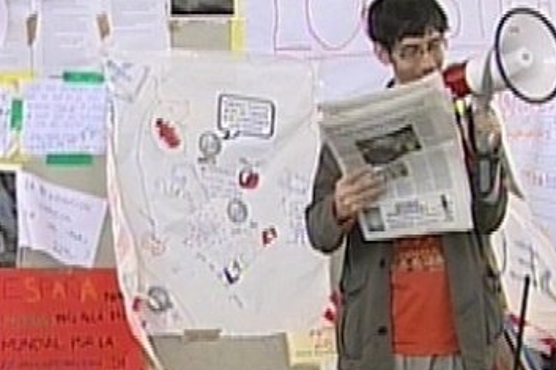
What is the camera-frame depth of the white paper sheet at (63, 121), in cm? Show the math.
Opposite edges: (21, 116), (106, 116)
Physical size across the line of sight: about 30.1 cm
Size in pixels = 106 - 21 = 85 px
Focal length: about 1380 px
Distance = focal length * physical size / size in pixels = 1380 * 30.1 / 85 = 488.7 cm
